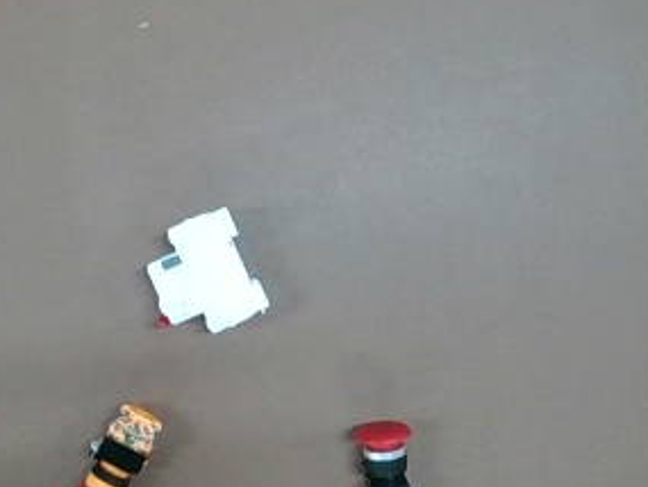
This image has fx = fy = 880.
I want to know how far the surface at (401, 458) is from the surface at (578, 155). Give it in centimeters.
24.4 cm.
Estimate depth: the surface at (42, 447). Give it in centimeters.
61.5 cm.
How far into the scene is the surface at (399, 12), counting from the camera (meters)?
0.629 m.
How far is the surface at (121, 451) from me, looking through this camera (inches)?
23.3 in.
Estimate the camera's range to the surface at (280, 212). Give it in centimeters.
62.4 cm.
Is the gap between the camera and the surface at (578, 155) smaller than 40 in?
Yes.
